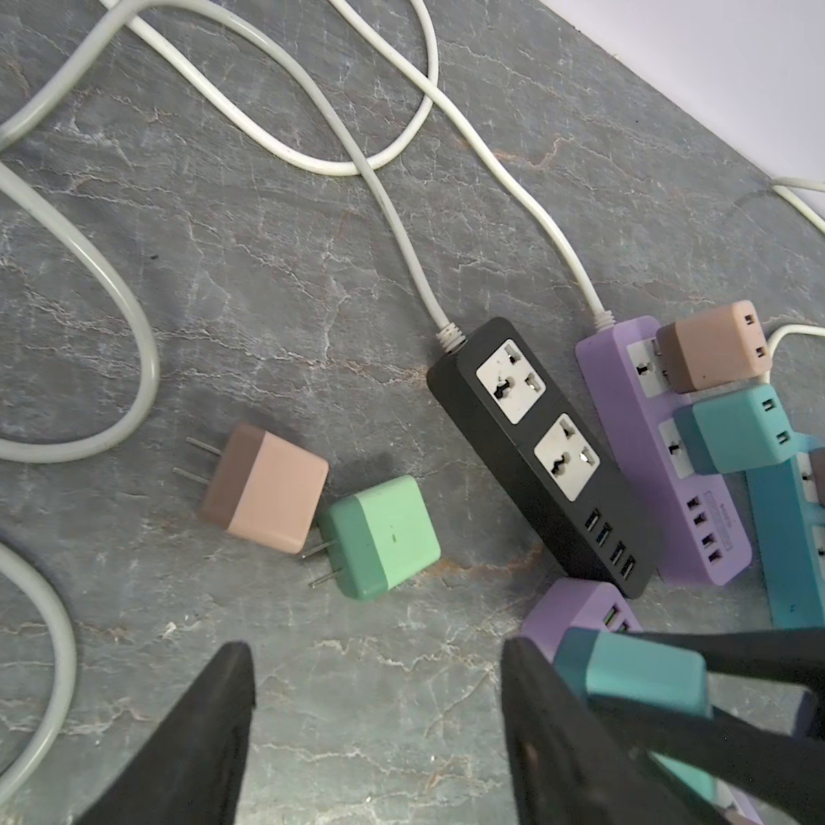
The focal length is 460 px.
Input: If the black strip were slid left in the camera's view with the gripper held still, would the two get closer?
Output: Yes
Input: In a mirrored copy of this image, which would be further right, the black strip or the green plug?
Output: The green plug
